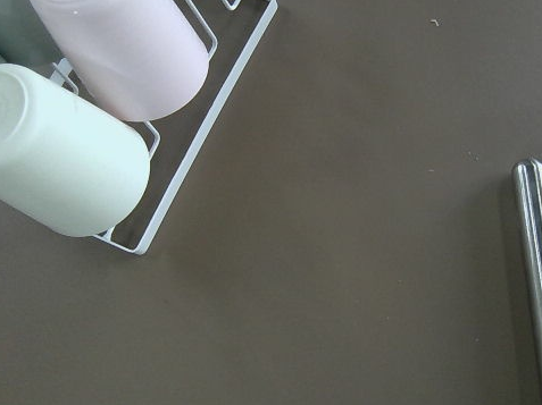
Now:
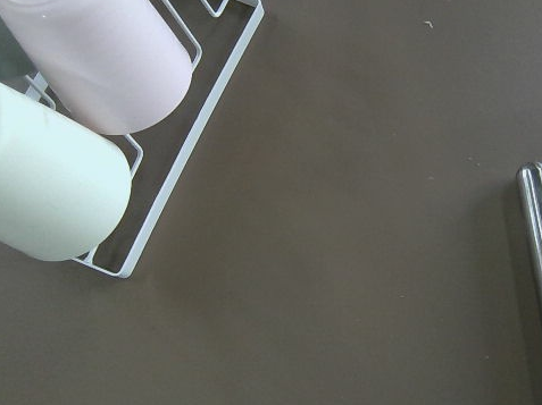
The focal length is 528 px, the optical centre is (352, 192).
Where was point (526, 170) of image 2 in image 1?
[522, 166]
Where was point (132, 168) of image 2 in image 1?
[150, 152]
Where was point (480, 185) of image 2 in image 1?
[477, 178]
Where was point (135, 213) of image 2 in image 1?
[152, 194]
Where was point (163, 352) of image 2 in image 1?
[174, 324]
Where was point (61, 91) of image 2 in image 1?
[88, 80]
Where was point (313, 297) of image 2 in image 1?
[315, 279]
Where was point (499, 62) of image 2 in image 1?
[501, 61]
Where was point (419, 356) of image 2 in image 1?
[413, 337]
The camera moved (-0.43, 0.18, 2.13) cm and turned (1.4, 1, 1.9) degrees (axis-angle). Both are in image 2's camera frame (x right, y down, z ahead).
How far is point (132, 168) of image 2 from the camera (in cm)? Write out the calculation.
Same point in image 1: (150, 152)
Lens distortion: small
Corrected for the turn = (150, 152) rotated by (-1.4, -1, -1.9) degrees = (139, 172)
Disparity in x = 139 - 132 = 7 px, too small to triangulate
Estimated depth: about 37.8 cm
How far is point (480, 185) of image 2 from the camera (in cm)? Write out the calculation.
Same point in image 1: (477, 178)
Lens distortion: small
Corrected for the turn = (477, 178) rotated by (-1.4, -1, -1.9) degrees = (467, 187)
Disparity in x = 467 - 480 = -13 px
Pixels from centre = 467 - 352 = 115 px
Depth = (focal length * move right - pixels from centre * move ahead) / disparity = (528 * (-0.43) - 115 * 2.13) / (-13) = (-227.04 - 244.95) / (-13) = -471.99 / (-13) = 36.3 cm
